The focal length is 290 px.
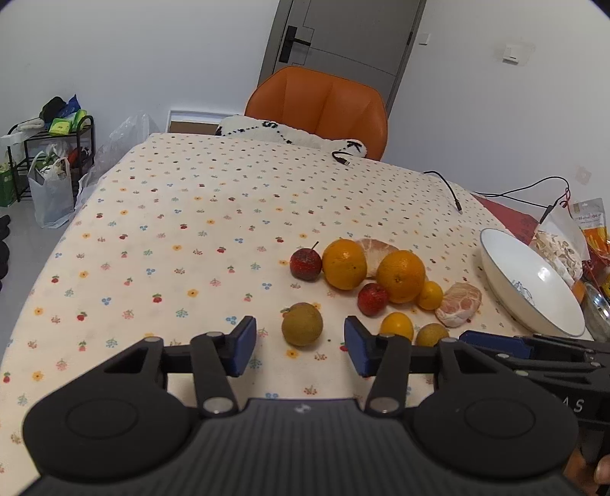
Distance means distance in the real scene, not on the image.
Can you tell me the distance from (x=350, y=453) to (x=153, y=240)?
223mm

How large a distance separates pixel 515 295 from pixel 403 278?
0.146 m

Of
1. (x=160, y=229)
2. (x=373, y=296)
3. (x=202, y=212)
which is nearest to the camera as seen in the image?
(x=373, y=296)

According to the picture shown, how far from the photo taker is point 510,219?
595 mm

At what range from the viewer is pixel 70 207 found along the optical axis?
1.158m

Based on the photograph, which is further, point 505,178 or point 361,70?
point 361,70

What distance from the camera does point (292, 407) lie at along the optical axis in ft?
0.194

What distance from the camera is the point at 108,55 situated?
102.2cm

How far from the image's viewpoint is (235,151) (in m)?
0.419

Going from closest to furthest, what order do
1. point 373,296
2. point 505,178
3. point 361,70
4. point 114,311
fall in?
point 114,311 → point 373,296 → point 505,178 → point 361,70

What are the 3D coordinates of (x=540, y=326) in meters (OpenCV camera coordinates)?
(0.254, 0.076, 0.215)

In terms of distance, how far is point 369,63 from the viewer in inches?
57.06

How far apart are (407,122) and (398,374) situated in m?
1.791

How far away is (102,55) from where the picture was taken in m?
1.007

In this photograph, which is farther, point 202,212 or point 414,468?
point 202,212

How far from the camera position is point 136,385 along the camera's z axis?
6.0 cm

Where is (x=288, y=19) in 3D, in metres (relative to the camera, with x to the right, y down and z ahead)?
(-0.078, -1.321, 1.184)

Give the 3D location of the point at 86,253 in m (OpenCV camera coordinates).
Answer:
(-0.174, -0.002, 0.180)

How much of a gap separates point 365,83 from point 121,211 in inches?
69.66

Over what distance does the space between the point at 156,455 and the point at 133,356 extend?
0.052 metres

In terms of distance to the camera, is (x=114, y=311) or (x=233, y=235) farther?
(x=233, y=235)

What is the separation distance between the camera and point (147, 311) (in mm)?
163

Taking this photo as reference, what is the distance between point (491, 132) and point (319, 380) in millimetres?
1304
